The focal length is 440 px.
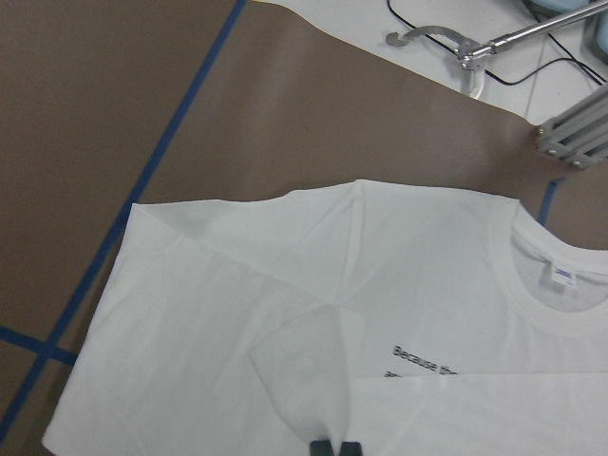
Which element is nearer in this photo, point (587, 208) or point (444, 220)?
point (444, 220)

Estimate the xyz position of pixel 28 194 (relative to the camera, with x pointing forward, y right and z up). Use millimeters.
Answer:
(393, -245, 32)

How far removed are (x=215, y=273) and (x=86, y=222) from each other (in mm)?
122

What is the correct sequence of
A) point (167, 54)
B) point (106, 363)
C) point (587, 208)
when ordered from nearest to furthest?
1. point (106, 363)
2. point (167, 54)
3. point (587, 208)

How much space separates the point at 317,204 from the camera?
43.8 centimetres

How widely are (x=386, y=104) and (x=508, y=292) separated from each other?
236mm

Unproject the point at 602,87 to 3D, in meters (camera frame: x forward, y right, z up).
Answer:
(0.420, 0.285, 0.137)

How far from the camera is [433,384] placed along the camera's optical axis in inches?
16.38

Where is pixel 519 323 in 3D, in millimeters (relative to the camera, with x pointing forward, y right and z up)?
(448, 218, -94)

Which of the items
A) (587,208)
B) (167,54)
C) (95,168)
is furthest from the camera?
(587,208)

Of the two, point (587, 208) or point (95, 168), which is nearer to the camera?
point (95, 168)

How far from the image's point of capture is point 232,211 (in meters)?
0.42

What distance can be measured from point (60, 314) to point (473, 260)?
15.41 inches

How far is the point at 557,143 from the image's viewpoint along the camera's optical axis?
0.48 meters

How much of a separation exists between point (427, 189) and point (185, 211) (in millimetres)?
246

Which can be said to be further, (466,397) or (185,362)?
(466,397)

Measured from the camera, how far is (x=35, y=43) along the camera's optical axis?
42.9 centimetres

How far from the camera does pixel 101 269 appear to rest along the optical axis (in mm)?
388

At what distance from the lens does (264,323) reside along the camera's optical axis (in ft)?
1.32

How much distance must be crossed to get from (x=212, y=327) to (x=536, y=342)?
0.32 m

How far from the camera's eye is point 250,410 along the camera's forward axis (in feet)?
1.25

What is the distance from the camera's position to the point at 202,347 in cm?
38.8

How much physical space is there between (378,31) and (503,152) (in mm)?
269
